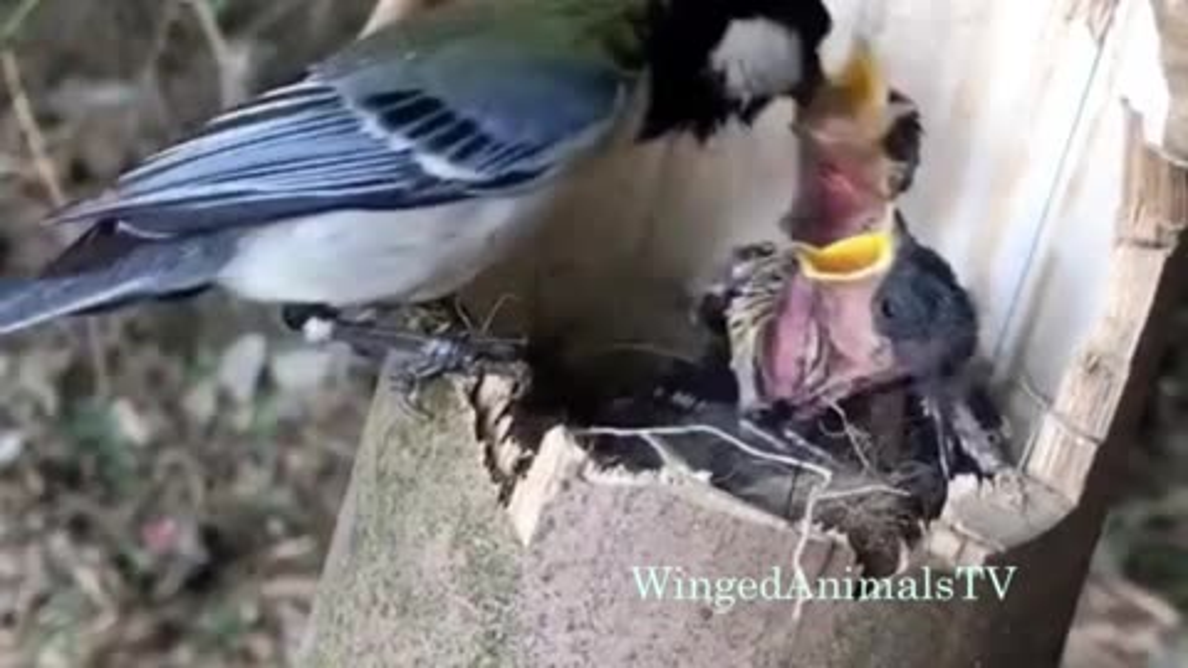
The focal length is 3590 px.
1. am i right that the point at x=169, y=199 is further from camera than the point at x=766, y=164
Return a boolean.
False
2. Compute the norm of the vector from the nestling chick @ x=845, y=320 to the point at x=652, y=8. No need to be exact.
4 cm
3. For this image, determine the depth of the nestling chick @ x=845, y=320. No need to be exact.
43 cm
4. Of the point at x=652, y=8 and the point at x=164, y=453, which has the smaller depth?
The point at x=652, y=8
5. How far is the point at x=169, y=199 to the point at x=766, y=164? No need to be exact.
9 cm
